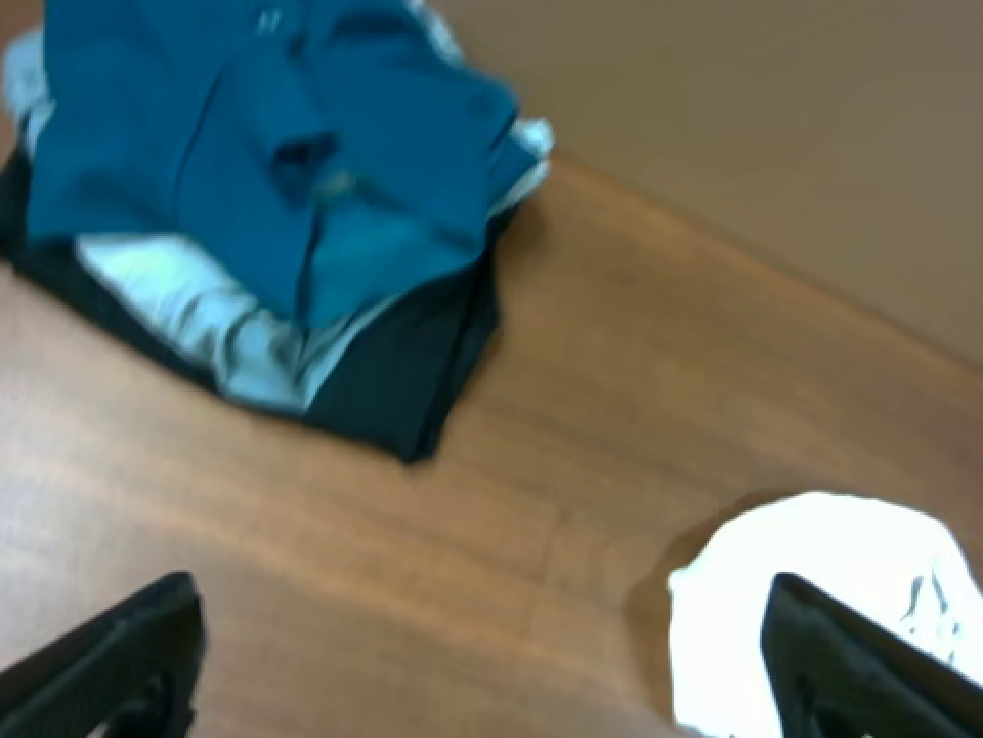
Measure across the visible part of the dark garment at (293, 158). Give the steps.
Real span ≈ 24.2 cm
Edges: (37, 158), (494, 158)
Apparent span = 494 - 37 = 457 px
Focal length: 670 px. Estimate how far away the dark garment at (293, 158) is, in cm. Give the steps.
Distance from the camera = focal length · real span / apparent span = 670 · 24.2 / 457 = 35.5 cm
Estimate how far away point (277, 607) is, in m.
0.355
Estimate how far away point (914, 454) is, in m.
0.550
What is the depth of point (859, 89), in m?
0.427
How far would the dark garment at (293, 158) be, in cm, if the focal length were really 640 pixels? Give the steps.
Distance from the camera = focal length · real span / apparent span = 640 · 24.2 / 457 = 33.9 cm
